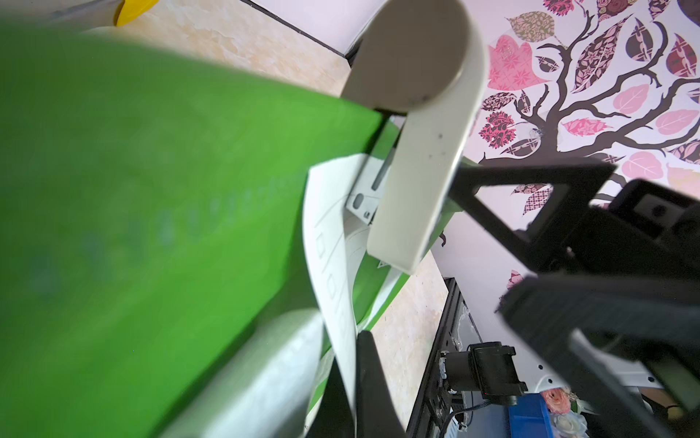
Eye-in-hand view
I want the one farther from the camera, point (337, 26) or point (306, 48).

It would be point (337, 26).

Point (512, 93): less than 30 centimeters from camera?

no

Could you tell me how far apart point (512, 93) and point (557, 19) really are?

Around 15.6 centimeters, point to point.

